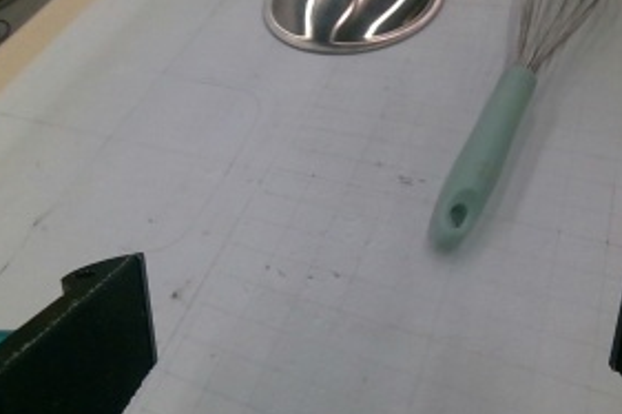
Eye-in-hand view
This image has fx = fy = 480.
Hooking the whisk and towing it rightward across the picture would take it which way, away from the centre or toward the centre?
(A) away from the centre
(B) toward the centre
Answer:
A
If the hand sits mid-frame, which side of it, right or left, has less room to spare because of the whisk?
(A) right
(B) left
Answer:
A
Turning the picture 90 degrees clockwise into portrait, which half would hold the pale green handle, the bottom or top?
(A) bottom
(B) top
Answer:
A
